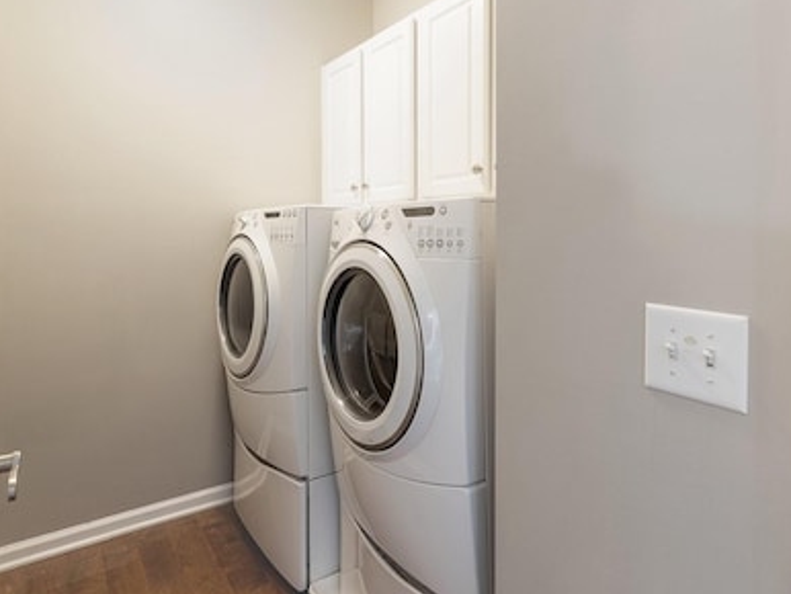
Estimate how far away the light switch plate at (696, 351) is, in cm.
67.4
